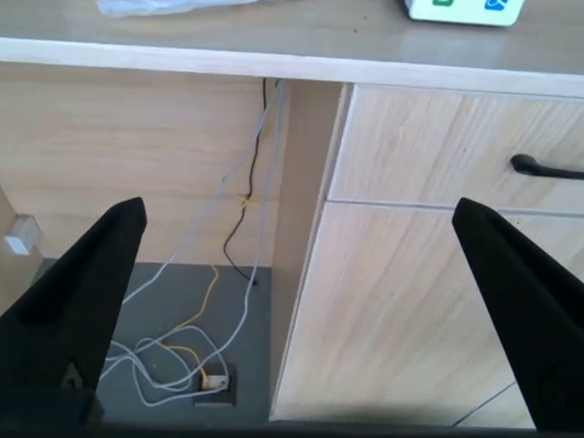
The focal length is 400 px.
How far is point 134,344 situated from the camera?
1199 mm

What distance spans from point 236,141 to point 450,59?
0.78 m

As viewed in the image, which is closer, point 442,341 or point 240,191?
point 442,341

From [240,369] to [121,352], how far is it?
36.3 cm

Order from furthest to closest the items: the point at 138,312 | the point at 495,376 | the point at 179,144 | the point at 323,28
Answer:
the point at 138,312
the point at 179,144
the point at 495,376
the point at 323,28

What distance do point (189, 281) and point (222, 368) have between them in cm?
31.4

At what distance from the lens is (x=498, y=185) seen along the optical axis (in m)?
0.36

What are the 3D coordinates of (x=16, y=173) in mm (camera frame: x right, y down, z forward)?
(-763, -126, 1094)

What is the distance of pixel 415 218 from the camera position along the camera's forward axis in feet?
1.27

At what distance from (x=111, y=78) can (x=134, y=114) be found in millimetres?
101

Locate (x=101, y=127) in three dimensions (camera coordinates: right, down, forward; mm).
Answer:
(-470, -227, 991)

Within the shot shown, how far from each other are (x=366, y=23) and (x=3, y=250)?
4.039ft

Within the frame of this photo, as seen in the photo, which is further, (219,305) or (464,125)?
(219,305)

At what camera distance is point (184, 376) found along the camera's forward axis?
1.16 meters

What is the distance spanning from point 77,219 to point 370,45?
1.19 meters

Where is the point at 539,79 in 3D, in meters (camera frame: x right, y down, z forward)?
(0.173, -0.097, 0.290)

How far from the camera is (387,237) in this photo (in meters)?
0.40

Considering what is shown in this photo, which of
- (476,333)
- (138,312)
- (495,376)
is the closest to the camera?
(476,333)

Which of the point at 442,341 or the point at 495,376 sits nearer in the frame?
the point at 442,341

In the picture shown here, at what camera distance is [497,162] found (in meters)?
0.34

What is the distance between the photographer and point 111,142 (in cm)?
102.4

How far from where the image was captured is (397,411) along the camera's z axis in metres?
0.88

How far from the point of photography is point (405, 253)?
0.42 m
